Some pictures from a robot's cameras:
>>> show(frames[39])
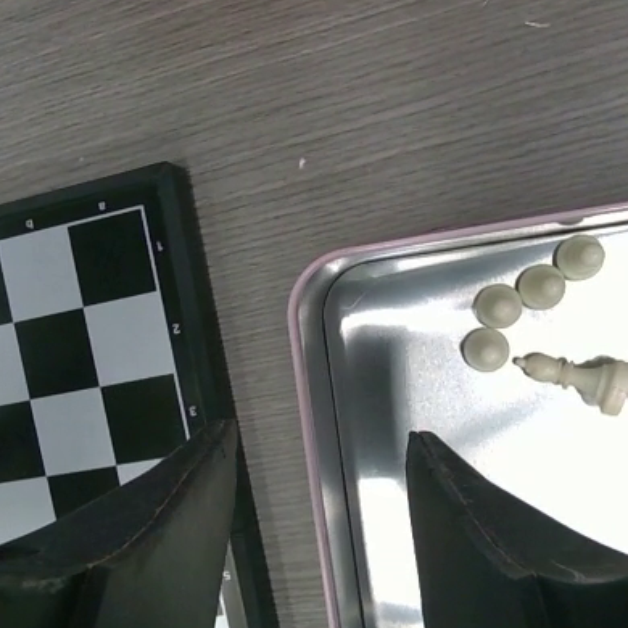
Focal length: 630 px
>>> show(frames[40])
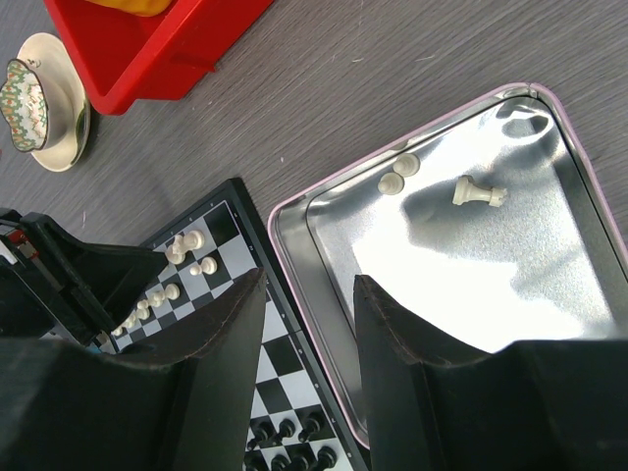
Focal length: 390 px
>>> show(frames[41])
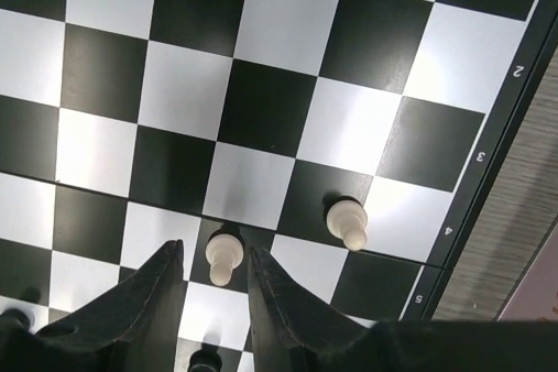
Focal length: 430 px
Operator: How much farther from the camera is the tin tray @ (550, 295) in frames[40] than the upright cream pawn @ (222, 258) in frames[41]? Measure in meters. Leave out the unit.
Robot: 0.061
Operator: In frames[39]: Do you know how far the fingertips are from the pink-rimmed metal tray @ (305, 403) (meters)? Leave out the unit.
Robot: 0.041
